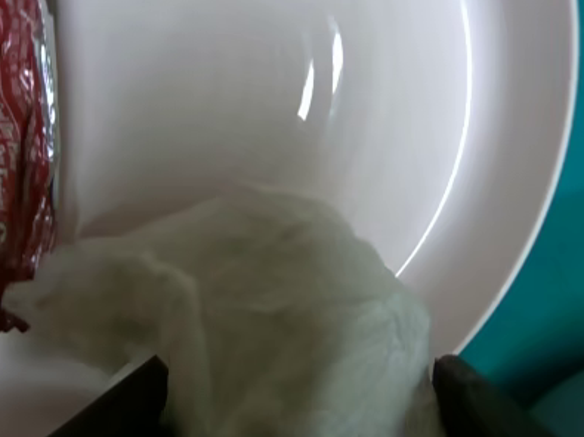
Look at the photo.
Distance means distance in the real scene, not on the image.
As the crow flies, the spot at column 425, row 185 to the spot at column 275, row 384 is 6.3 centimeters.
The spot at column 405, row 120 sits 11.5 centimeters from the camera.
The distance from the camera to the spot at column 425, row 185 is 11.6 centimeters.
